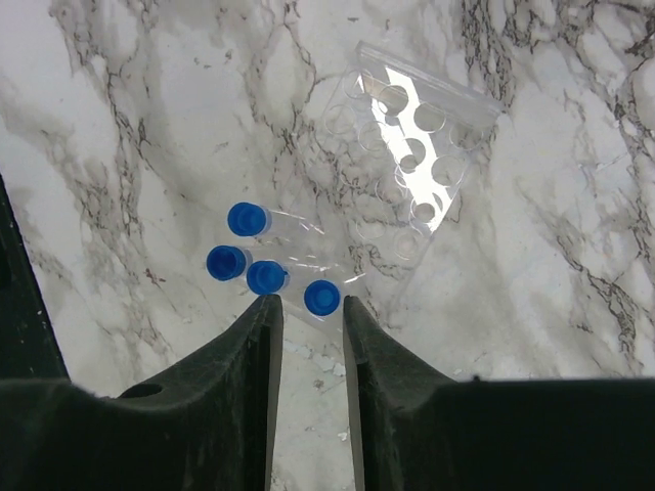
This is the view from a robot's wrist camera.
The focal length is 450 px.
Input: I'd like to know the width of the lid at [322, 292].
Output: My estimate is 13mm.
